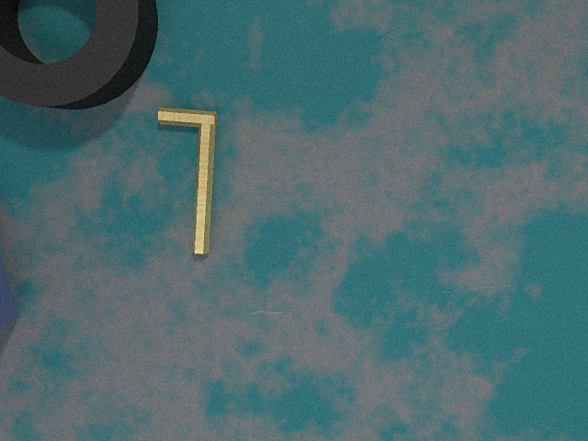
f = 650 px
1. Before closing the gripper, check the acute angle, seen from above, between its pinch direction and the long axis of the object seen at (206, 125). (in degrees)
86°
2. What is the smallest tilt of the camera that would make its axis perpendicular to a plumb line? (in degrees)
82°
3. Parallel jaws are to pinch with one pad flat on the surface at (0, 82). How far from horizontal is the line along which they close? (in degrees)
90°
